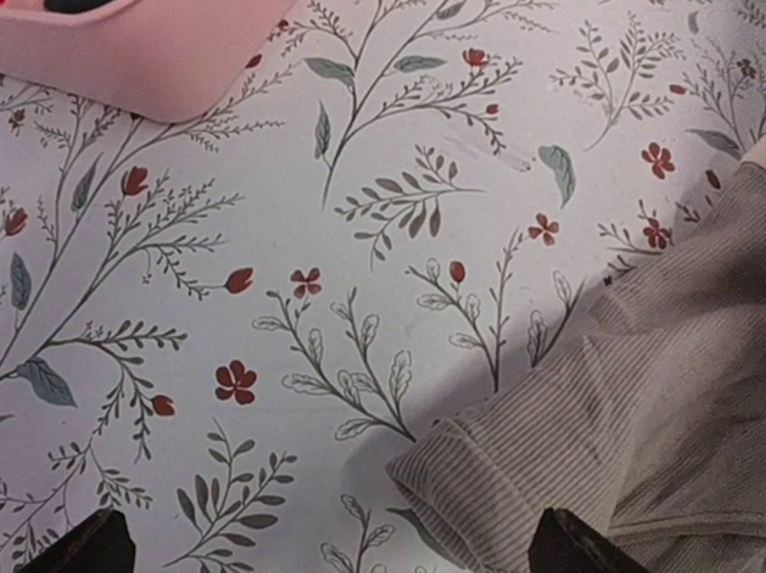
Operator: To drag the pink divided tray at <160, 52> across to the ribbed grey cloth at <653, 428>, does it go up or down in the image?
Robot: down
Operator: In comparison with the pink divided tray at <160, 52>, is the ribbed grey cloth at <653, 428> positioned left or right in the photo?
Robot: right
